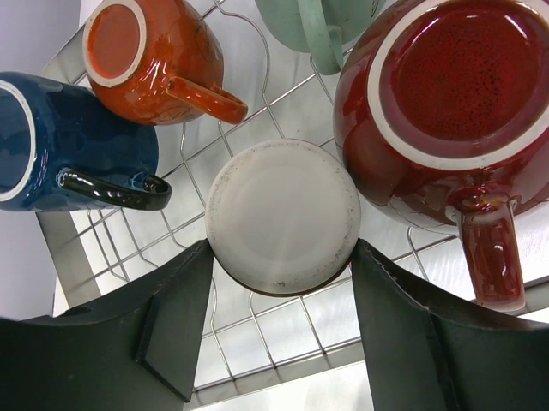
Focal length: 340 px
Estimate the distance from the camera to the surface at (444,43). Depth: 101 millimeters.
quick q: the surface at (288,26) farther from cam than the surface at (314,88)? no
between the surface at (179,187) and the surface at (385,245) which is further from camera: It would be the surface at (179,187).
